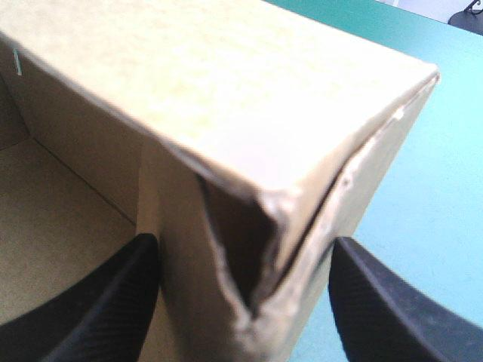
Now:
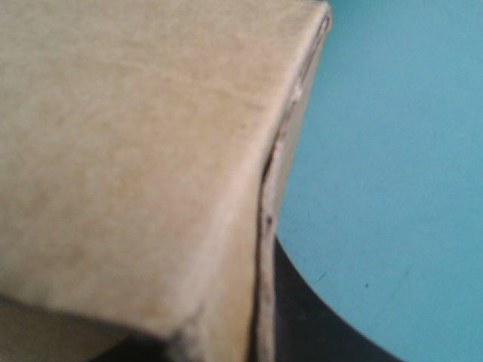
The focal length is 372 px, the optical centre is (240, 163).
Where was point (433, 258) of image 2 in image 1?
out of view
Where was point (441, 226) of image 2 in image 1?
out of view
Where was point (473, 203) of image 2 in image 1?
out of view
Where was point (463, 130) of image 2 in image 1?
out of view
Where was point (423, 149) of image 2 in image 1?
out of view
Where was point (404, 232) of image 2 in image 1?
out of view
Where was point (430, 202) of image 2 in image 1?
out of view
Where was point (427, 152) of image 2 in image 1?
out of view
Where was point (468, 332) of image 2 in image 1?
out of view
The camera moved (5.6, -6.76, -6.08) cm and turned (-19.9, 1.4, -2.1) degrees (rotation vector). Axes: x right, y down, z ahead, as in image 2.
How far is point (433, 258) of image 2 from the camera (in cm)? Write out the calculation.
Same point in image 1: out of view, so can't triangulate
Estimated depth ≈ 32.9 cm
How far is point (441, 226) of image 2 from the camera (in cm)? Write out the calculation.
Same point in image 1: out of view, so can't triangulate
Estimated depth ≈ 34.0 cm
